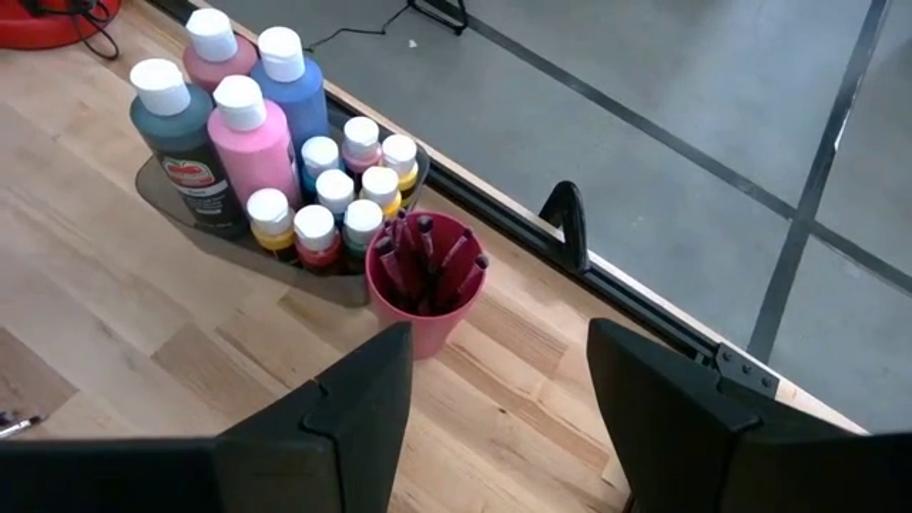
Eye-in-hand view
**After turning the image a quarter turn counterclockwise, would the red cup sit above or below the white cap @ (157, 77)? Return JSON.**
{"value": "above"}

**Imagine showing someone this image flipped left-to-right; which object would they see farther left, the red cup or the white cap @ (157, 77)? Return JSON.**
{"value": "the red cup"}

